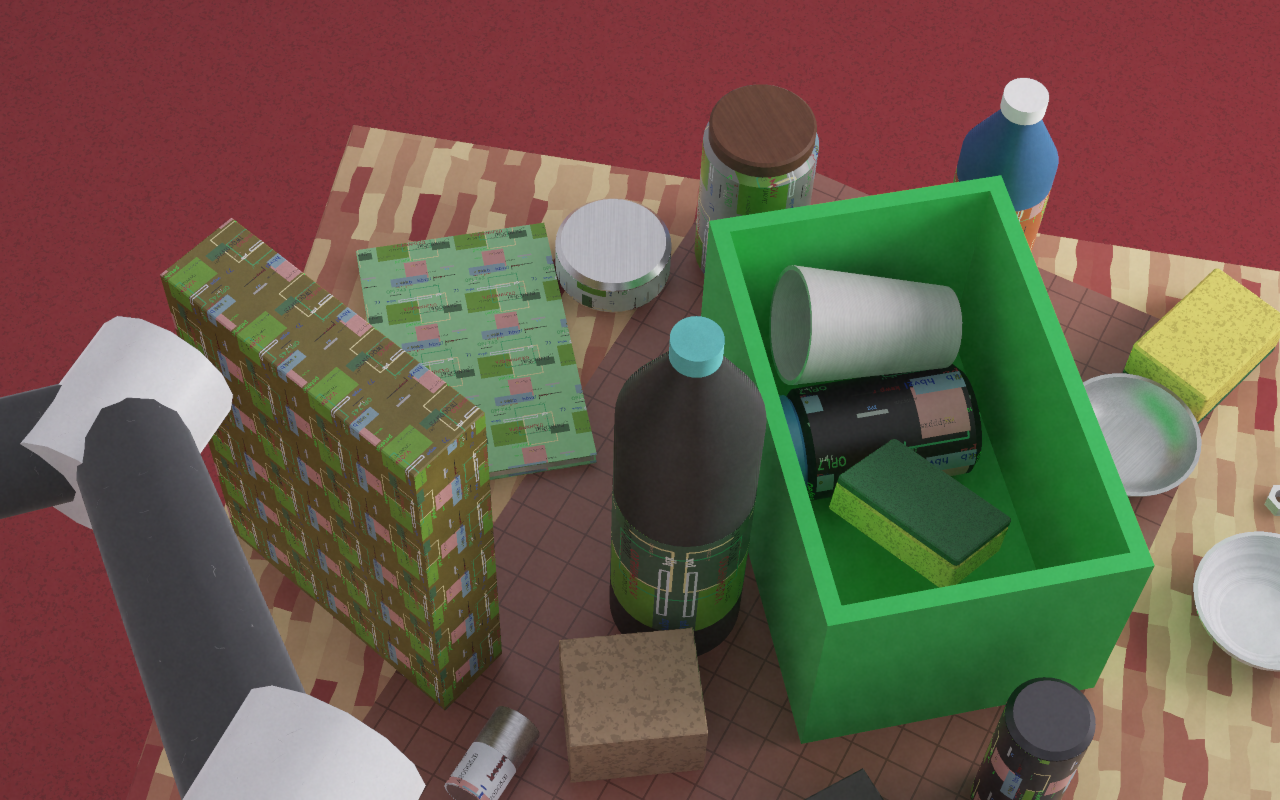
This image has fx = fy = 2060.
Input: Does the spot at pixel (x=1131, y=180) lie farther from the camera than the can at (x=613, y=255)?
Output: Yes.
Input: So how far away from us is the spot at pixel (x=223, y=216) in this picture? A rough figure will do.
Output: Approximately 2.7 metres.
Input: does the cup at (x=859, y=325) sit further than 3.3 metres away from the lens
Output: No.
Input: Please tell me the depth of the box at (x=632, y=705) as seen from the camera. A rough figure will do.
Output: Approximately 1.3 metres.
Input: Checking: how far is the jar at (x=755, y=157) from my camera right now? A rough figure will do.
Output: Approximately 1.4 metres.
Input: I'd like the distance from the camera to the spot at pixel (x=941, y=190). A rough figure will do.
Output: Approximately 1.4 metres.
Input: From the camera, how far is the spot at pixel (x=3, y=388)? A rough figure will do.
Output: Approximately 2.6 metres.
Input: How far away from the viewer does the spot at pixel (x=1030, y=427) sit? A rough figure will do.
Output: Approximately 1.4 metres.
